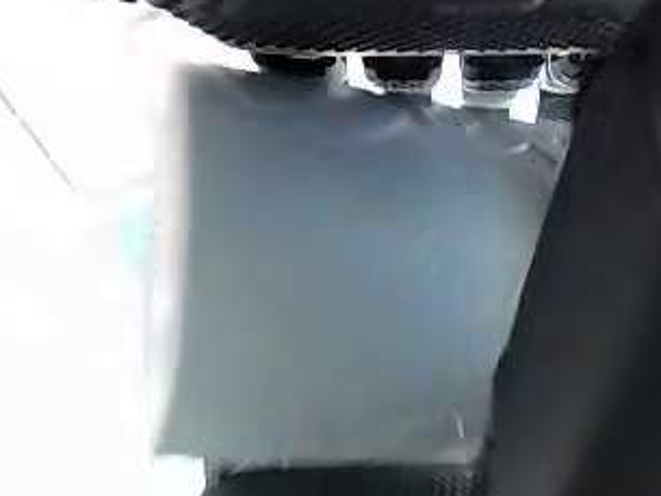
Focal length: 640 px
the point at (391, 438) camera depth: 7.9 centimeters
lens-to-point at (503, 118) distance: 8.4 centimeters
farther item, the point at (575, 198) vs the point at (521, 161): the point at (521, 161)
the point at (540, 338) distance from viewpoint: 6.4 centimeters
distance from camera to the point at (254, 380): 7.7 centimeters
camera range to the point at (558, 380): 6.0 centimeters
